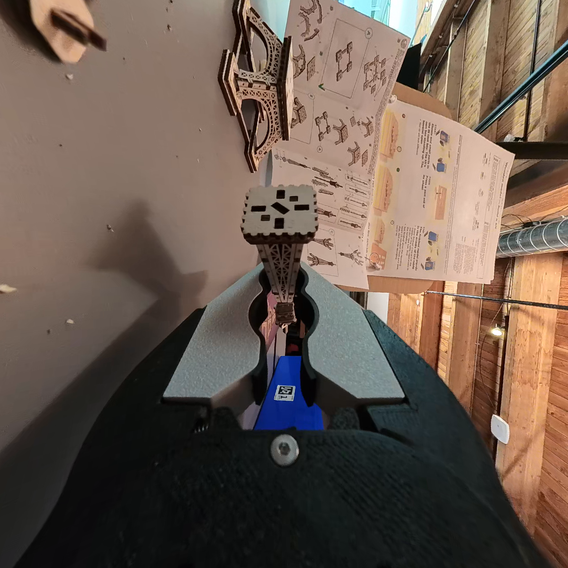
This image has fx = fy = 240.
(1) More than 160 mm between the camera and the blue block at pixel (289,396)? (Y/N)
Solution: Y
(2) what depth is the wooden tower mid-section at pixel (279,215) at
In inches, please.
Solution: I'd say 3.5 in.
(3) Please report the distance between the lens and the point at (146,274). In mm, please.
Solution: It's 97 mm away.
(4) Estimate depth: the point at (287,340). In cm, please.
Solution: Approximately 198.1 cm.
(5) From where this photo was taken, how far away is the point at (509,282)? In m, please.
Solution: It's about 3.367 m away.
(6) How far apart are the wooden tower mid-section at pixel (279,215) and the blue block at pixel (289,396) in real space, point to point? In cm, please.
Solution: Straight line: 34.6 cm.
